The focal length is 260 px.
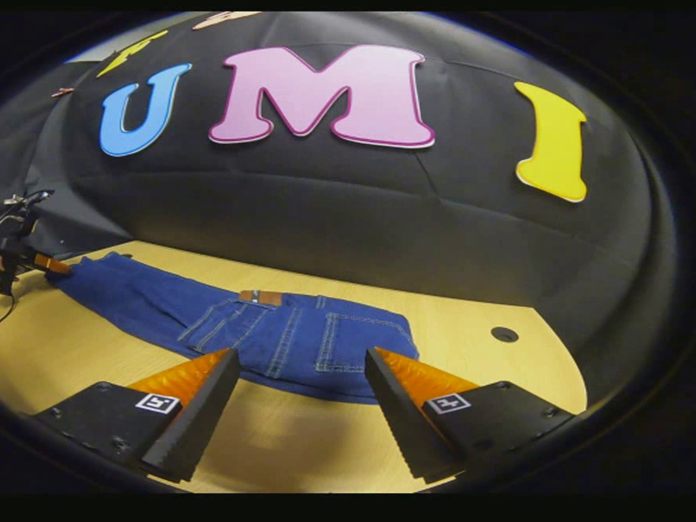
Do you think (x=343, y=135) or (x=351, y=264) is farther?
(x=351, y=264)

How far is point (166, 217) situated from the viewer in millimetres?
477

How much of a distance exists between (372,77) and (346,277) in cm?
41.8

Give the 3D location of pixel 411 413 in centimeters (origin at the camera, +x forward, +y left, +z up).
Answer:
(8.1, -2.9, -6.8)

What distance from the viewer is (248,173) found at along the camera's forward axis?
39.5cm

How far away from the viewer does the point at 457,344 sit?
0.346 meters

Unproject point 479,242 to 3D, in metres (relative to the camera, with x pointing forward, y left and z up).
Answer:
(0.413, -0.243, 0.037)

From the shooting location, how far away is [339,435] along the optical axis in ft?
0.586

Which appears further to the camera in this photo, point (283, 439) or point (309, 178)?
point (309, 178)

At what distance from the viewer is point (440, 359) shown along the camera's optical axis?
31.3 cm

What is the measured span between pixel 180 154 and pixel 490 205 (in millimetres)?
592

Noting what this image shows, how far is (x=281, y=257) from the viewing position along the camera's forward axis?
19.47 inches

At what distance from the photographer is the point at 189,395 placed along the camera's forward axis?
77 millimetres

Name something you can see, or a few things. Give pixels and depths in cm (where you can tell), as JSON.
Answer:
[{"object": "table", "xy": [490, 372], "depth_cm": 28.7}, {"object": "jeans", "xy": [238, 324]}, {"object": "cable", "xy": [13, 305]}, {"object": "back pockets", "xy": [359, 335]}]

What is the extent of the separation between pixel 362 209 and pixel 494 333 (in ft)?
1.130

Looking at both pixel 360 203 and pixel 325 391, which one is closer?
pixel 325 391

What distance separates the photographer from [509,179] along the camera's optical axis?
345 millimetres

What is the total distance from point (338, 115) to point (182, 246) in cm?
49.7
